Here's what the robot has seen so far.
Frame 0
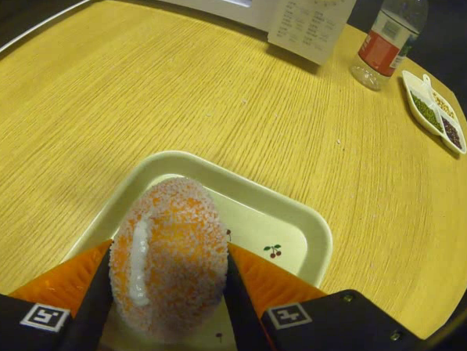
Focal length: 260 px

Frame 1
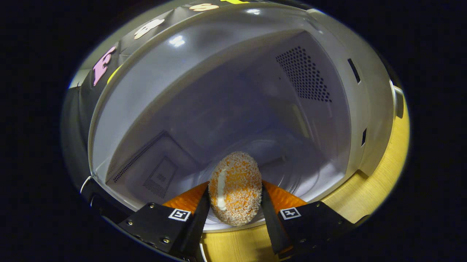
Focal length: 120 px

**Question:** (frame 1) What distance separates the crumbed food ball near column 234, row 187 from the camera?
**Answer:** 10.0 centimetres

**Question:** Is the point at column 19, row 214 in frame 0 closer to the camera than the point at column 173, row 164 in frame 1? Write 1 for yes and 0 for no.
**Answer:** 1

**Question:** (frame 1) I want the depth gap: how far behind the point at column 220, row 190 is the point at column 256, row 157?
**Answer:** 13.6 centimetres

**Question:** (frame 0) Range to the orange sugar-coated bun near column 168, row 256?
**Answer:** 10.3 centimetres

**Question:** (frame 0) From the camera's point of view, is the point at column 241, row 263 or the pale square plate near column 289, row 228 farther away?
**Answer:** the pale square plate near column 289, row 228

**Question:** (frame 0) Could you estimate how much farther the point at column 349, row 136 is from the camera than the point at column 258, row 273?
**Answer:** 12.0 centimetres

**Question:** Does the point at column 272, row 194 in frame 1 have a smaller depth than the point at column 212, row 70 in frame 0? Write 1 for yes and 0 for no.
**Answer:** 1

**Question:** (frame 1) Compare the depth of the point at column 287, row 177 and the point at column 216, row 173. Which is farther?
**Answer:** the point at column 287, row 177

